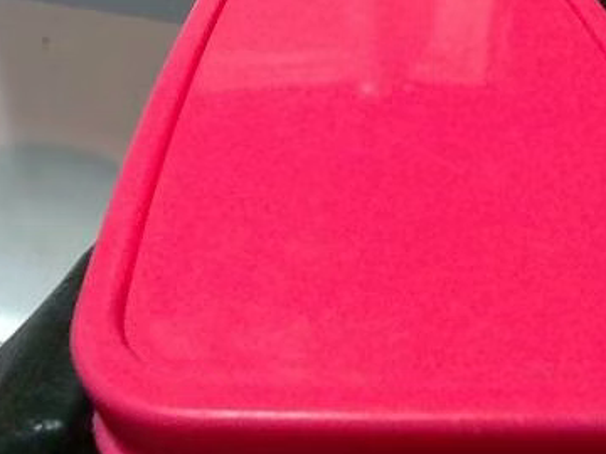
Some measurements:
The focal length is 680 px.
> How much depth separates the surface at (202, 187) from the surface at (0, 46)?
22.7 cm
> Need depth of the surface at (377, 148) from the camera.
7.0 cm
> The surface at (317, 22) is how far from the camera?
9.0 cm
> What's the z-distance of the surface at (470, 192) from the camera?
6.5 cm
> Report the depth value at the surface at (197, 51).
8.5 cm
> Guess how far the surface at (248, 2) is from the lens.
9.6 cm
